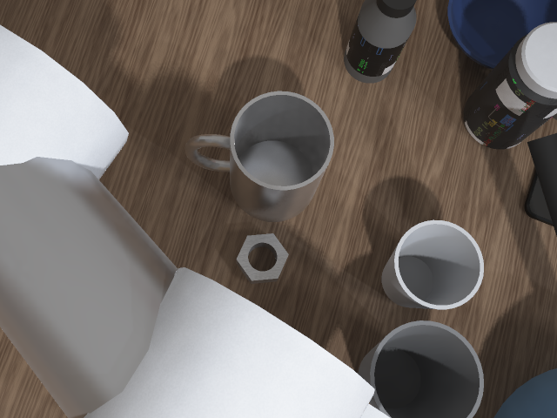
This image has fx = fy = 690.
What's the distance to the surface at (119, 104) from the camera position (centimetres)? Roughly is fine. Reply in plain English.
Estimated at 63 cm.
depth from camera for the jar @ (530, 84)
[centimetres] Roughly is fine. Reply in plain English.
Looks like 53 cm.
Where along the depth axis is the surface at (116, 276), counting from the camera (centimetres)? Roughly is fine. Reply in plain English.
Roughly 29 cm from the viewpoint.
